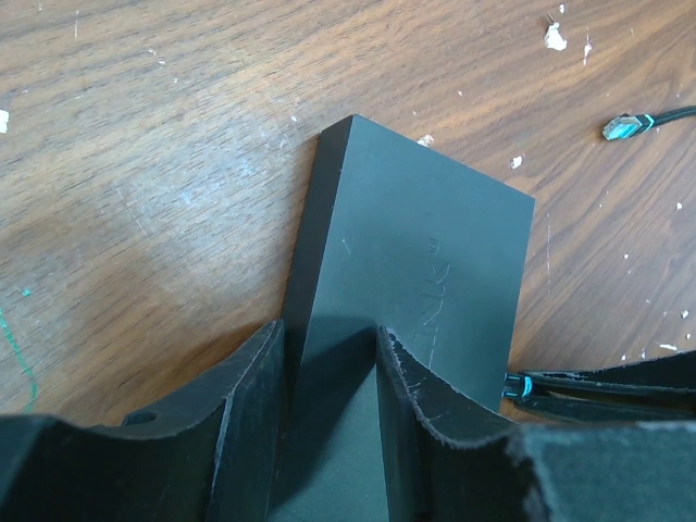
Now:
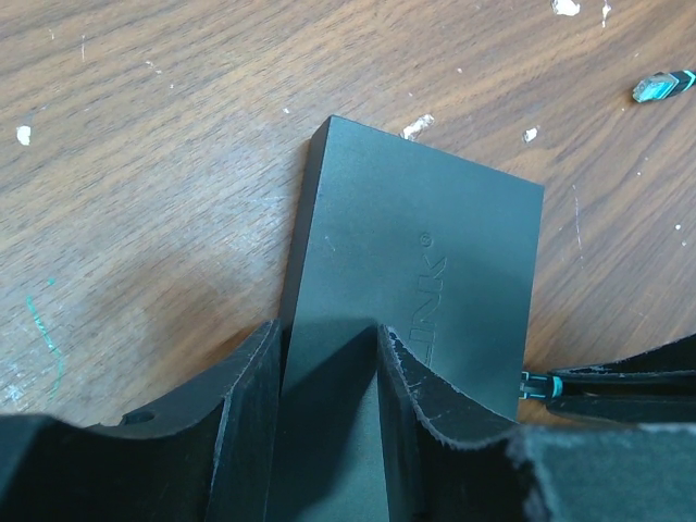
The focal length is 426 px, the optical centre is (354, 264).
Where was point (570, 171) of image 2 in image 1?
[546, 199]
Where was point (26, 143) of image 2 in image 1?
[3, 130]
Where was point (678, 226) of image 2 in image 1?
[626, 256]
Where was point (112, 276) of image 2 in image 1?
[99, 288]
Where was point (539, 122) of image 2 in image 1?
[525, 150]
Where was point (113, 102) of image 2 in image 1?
[109, 92]
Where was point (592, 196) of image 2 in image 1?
[562, 224]
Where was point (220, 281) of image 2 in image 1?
[216, 296]
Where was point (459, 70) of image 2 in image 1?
[460, 92]
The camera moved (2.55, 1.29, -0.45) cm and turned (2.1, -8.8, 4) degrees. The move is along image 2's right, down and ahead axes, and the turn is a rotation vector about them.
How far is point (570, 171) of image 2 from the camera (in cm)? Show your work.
Match in image 1: (546, 199)
Lens distortion: small
Without the rotation = (546, 199) rotated by (-2.1, 8.8, -4) degrees = (625, 193)
Parallax in x = 625 − 570 = 55 px
Pixels from centre = 625 − 354 = 271 px
Depth = (focal length × move right − pixels from centre × move ahead) ÷ parallax = (426 × 2.55 − 271 × (-0.45)) ÷ 55 = (1086.3 − (-121.95)) ÷ 55 = 1208.25 ÷ 55 = 22.0 cm
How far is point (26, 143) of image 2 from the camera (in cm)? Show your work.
Match in image 1: (3, 130)
Lens distortion: small
Without the rotation = (3, 130) rotated by (-2.1, 8.8, -4) degrees = (97, 180)
Parallax in x = 97 − 26 = 71 px
Pixels from centre = 97 − 354 = -257 px
Depth = (focal length × move right − pixels from centre × move ahead) ÷ parallax = (426 × 2.55 − (-257) × (-0.45)) ÷ 71 = (1086.3 − 115.65) ÷ 71 = 970.65 ÷ 71 = 13.7 cm
